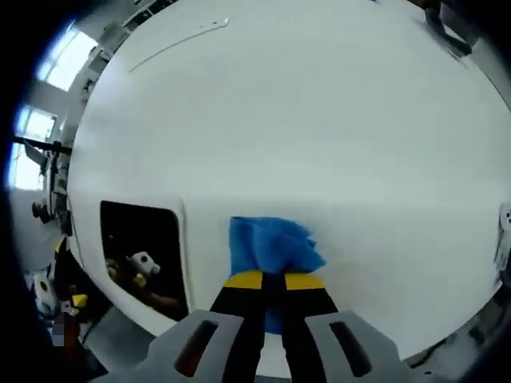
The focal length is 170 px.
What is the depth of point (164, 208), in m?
0.169
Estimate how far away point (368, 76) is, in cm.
14.1
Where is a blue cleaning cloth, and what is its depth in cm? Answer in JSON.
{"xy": [270, 245], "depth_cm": 10.1}
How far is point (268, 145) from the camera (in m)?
0.156
